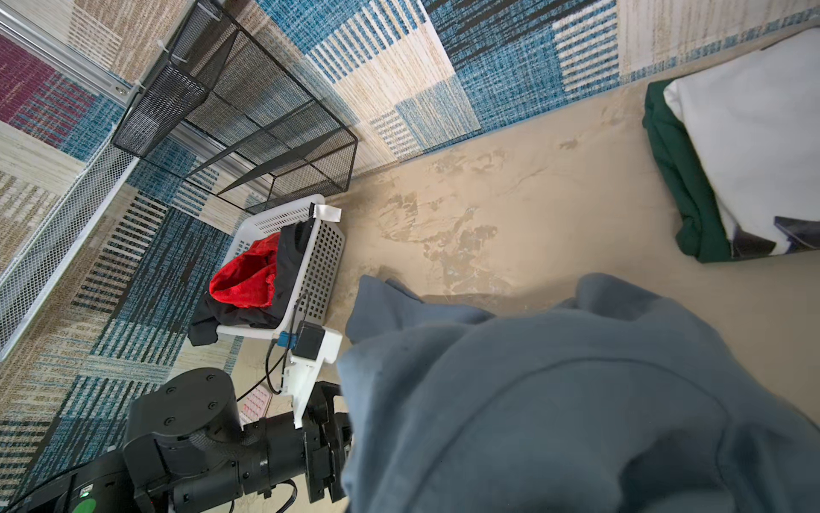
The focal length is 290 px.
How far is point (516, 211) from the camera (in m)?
0.422
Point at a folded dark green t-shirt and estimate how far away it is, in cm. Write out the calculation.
Position in the image: (679, 178)
Edges: (651, 83), (710, 262)
Size in pixels = sqrt((710 - 651)^2 + (262 - 83)^2) = 188 px
Physical size: about 20.1 cm
Distance = focal length * physical size / size in pixels = 290 * 20.1 / 188 = 31.0 cm
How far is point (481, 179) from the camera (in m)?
0.483
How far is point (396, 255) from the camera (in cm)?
52.9
